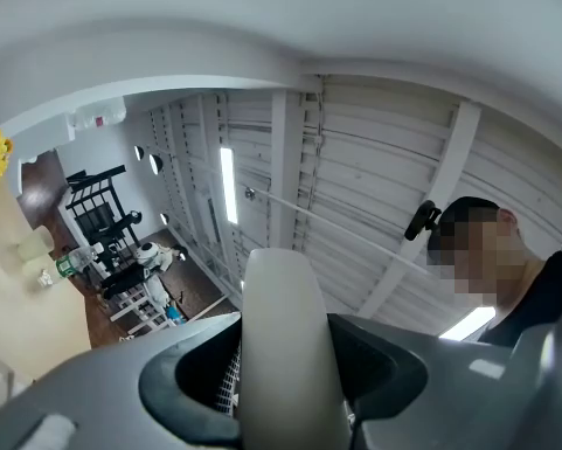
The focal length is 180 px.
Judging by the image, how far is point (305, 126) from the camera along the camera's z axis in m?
1.977

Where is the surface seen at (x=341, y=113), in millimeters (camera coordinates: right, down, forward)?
(637, -1176, 1648)

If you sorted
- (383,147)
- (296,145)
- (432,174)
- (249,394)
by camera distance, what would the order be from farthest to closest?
1. (296,145)
2. (383,147)
3. (432,174)
4. (249,394)

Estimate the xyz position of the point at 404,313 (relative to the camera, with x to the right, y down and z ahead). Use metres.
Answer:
(1.696, 1.204, 1.958)

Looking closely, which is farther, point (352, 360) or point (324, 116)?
point (324, 116)

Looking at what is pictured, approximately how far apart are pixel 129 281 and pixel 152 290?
416mm

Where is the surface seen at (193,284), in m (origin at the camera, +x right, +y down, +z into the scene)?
(-2.671, 1.803, 4.884)

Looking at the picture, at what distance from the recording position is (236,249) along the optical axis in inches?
178.96

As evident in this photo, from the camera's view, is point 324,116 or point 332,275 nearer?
point 324,116

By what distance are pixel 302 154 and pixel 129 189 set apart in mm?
5181

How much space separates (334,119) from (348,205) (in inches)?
38.78

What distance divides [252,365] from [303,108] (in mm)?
2302

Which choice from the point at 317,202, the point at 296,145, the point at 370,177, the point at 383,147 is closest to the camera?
the point at 383,147

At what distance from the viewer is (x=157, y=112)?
3.977m

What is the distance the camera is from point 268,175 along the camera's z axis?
2701 millimetres

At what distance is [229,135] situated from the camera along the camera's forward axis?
9.486 feet

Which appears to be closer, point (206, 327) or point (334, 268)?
point (206, 327)

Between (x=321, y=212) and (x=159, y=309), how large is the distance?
315.9cm

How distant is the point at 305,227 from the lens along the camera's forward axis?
2.634 m

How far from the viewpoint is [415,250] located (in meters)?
1.446

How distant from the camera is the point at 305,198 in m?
2.440

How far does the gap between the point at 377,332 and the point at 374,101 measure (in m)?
2.001

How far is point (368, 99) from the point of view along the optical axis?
1413 millimetres
